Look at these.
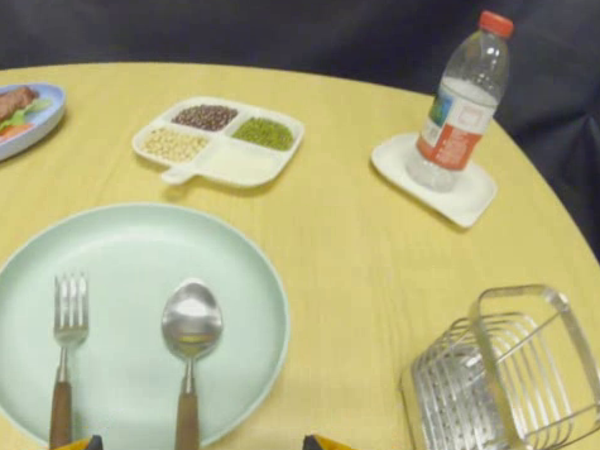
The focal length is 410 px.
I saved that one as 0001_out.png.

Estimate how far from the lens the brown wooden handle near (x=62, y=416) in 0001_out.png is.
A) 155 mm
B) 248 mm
A
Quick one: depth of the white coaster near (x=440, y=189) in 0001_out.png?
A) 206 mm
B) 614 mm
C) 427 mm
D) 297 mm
C
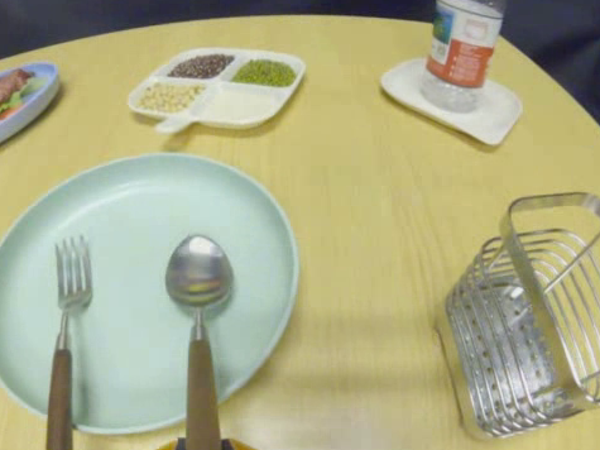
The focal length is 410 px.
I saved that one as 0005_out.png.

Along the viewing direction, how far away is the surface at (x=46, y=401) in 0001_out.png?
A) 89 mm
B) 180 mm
B
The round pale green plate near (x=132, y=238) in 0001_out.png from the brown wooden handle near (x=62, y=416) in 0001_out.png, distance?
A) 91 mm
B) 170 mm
B
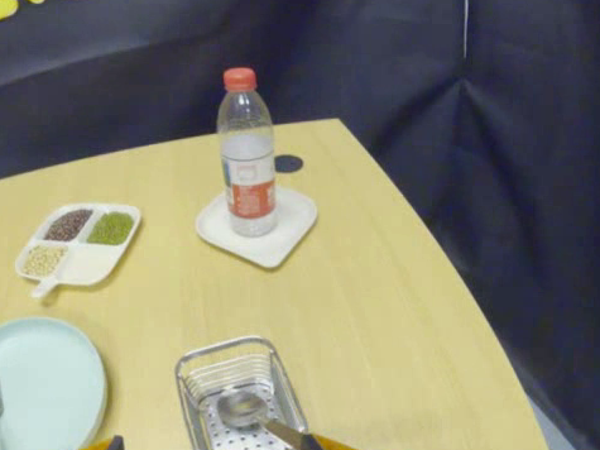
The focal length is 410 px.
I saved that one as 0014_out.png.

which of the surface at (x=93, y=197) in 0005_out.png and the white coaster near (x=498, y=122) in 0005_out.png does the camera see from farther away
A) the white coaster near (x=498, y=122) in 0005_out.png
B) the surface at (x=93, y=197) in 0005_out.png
A
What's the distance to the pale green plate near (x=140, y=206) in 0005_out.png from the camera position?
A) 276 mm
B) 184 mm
A
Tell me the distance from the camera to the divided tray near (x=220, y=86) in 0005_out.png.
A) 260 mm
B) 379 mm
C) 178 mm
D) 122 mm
B
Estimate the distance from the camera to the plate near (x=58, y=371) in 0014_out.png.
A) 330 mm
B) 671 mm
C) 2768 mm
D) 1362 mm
A
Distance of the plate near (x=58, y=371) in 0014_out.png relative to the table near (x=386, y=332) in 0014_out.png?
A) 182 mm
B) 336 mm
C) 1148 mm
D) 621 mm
B
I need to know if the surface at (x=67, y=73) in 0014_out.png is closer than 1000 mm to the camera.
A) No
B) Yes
B
